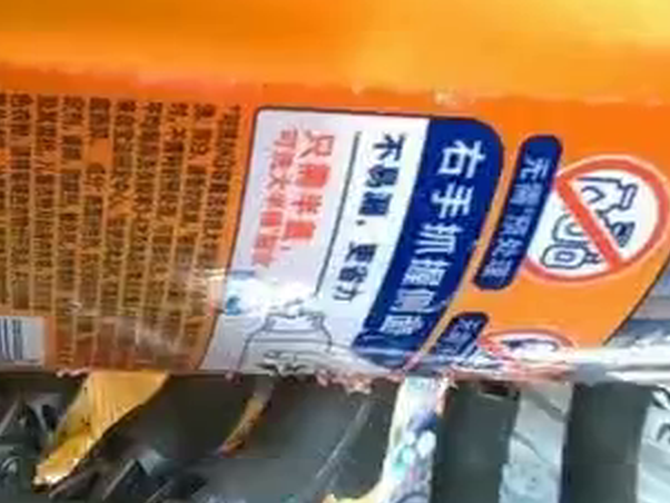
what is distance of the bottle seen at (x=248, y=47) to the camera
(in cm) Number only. 8.9
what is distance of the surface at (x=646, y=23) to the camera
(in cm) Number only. 10.0
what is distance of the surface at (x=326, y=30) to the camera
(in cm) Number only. 9.0
